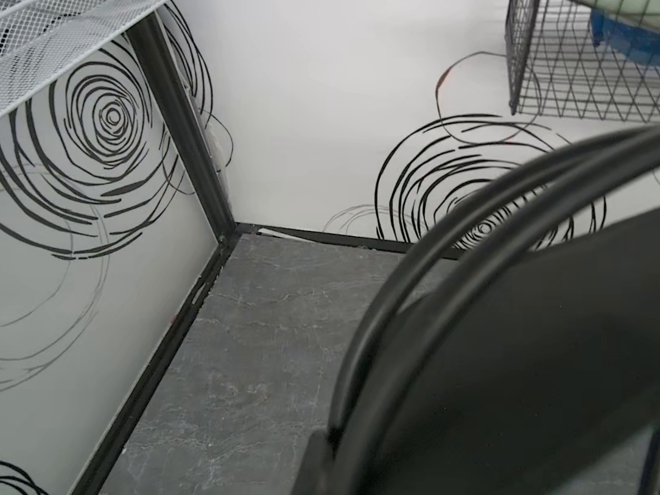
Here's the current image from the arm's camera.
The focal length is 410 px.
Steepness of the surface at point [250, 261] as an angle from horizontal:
0 degrees
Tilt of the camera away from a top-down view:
43 degrees
